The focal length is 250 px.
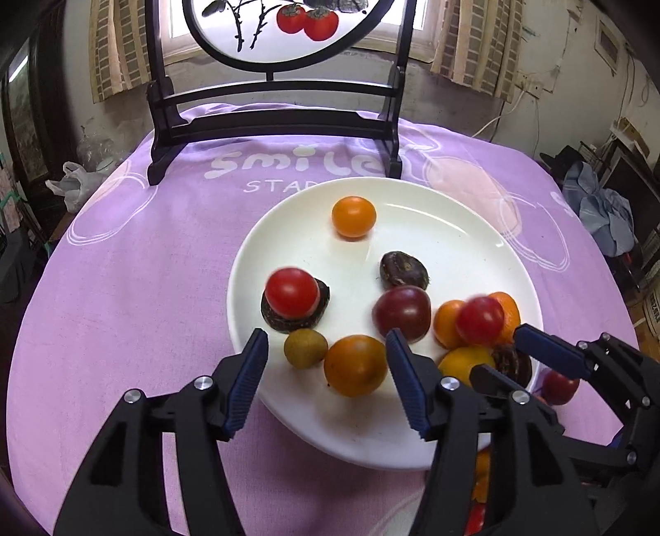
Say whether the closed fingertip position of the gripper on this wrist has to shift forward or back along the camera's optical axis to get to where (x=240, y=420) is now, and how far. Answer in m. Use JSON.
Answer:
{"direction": "back", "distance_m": 0.058}

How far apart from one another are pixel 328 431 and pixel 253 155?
33.3 centimetres

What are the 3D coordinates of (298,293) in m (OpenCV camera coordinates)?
(-0.015, 0.012, 0.137)

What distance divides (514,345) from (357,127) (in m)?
0.329

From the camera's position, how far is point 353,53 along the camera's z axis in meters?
0.643

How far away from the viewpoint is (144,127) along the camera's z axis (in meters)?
0.756

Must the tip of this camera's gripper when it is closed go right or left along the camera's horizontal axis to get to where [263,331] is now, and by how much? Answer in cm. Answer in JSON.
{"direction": "left", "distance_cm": 2.9}

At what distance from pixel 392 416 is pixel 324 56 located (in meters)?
0.356

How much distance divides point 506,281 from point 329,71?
90.1 cm

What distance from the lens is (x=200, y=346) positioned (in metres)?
0.165

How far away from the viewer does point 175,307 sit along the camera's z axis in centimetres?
18.0

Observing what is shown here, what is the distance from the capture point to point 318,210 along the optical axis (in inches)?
9.12

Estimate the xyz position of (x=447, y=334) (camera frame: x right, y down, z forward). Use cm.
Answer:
(8.3, 4.3, 15.5)

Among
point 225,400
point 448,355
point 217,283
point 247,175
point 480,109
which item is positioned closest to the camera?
point 225,400

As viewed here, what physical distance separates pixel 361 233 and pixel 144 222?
0.785ft

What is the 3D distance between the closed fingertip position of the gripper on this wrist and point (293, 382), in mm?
43

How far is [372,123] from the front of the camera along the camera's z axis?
0.314m

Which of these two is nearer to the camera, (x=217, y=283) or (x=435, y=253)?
(x=217, y=283)

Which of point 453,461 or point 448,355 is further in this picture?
point 448,355

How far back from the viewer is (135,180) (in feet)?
0.931

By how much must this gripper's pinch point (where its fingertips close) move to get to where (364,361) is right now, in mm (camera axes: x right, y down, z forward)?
(21, 14, 0)

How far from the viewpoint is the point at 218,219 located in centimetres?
23.8

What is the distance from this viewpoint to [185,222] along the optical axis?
0.234 metres

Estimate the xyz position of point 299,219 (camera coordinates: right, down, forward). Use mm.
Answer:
(-24, -47, 223)

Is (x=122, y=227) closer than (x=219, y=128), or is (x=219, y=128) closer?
(x=122, y=227)

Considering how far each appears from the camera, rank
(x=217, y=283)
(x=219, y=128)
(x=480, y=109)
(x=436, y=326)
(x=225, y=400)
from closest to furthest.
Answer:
(x=225, y=400), (x=436, y=326), (x=217, y=283), (x=219, y=128), (x=480, y=109)

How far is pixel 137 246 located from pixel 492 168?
527 mm
